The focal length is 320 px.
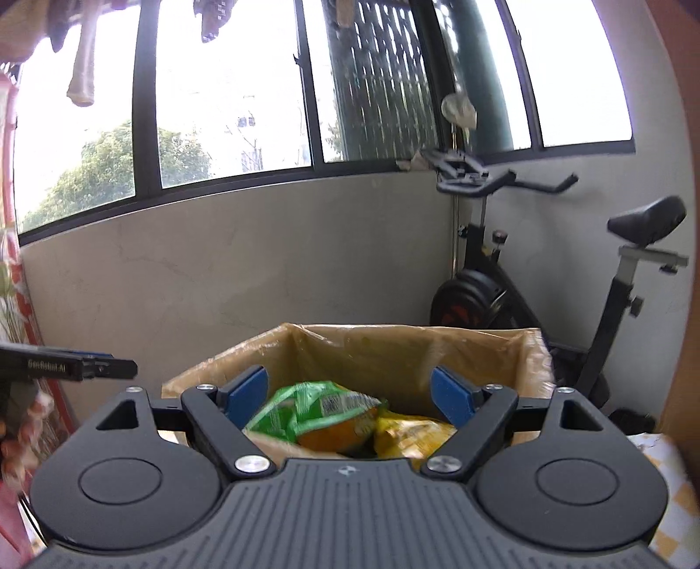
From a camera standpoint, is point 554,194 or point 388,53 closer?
point 554,194

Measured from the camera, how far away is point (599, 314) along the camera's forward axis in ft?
3.013

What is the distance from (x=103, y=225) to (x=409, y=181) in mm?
1279

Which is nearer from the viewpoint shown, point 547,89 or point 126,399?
point 126,399

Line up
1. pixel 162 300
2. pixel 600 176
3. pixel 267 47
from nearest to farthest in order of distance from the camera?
pixel 600 176 → pixel 162 300 → pixel 267 47

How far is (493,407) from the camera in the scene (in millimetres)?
78

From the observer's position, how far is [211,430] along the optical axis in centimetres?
6.8

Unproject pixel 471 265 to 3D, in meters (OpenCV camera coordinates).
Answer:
(0.451, -0.095, 1.155)

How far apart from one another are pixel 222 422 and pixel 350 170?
1.453 metres

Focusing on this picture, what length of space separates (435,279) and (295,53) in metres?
1.300

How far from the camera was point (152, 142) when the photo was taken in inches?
43.85

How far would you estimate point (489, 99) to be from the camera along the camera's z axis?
1.357m

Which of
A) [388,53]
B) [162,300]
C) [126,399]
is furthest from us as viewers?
[388,53]

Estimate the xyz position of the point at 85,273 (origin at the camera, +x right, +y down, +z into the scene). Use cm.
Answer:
(-98.5, -6.7, 94.2)

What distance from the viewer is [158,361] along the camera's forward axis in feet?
3.586

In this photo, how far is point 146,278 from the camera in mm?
1042

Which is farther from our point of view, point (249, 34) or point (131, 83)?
point (249, 34)

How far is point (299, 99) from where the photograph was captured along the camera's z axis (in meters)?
1.328

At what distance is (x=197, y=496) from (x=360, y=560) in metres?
0.030

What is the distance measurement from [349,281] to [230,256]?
48.6cm

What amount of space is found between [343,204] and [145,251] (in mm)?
788

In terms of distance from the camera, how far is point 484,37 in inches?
48.51

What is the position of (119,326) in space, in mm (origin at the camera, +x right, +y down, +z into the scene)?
(-859, 133, 1018)
